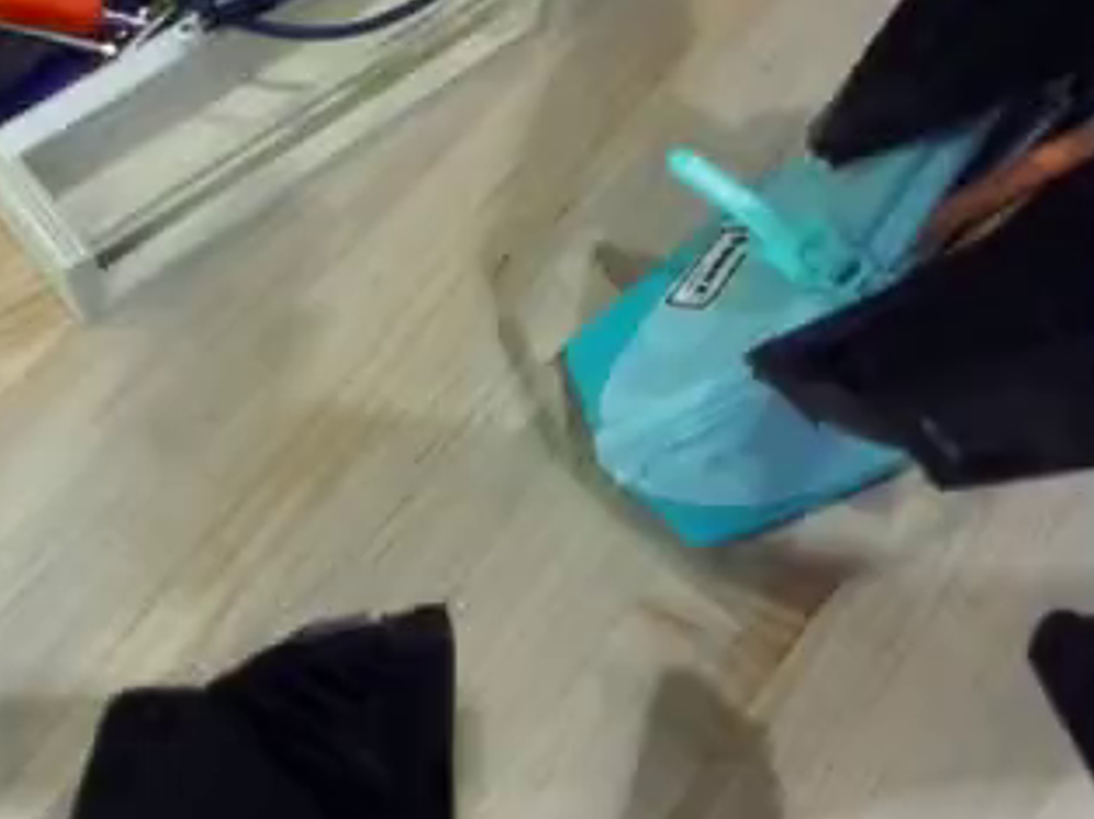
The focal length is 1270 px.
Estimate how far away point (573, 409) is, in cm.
39.4
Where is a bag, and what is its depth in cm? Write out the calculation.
Position in the image: (722, 430)
Edge pixels: (697, 546), (802, 156)
Span in pixels = √((802 − 697)² + (546 − 156)²) = 404 px
Actual span ≈ 11.6 cm
Distance = focal length × actual span ÷ span in pixels = 1270 × 11.6 ÷ 404 = 36.5 cm
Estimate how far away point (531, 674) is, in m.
0.38
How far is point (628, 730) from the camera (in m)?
0.38
